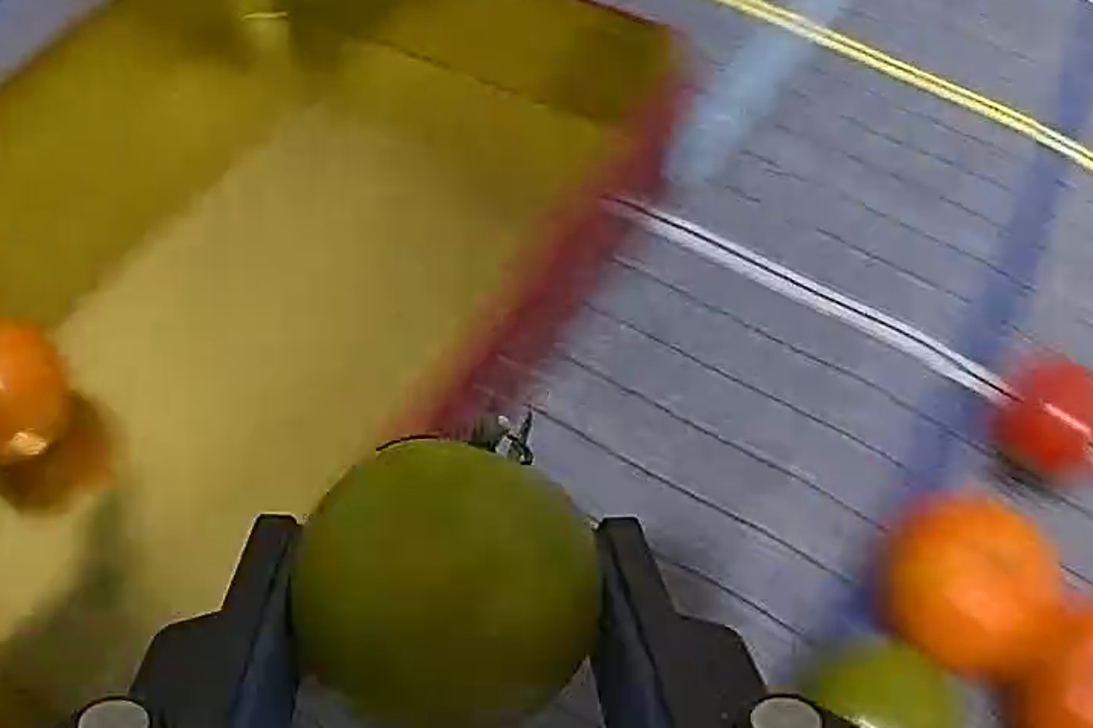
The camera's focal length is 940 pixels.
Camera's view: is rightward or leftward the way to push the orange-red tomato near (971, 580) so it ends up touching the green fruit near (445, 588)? leftward
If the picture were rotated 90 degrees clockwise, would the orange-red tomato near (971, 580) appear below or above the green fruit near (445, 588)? below
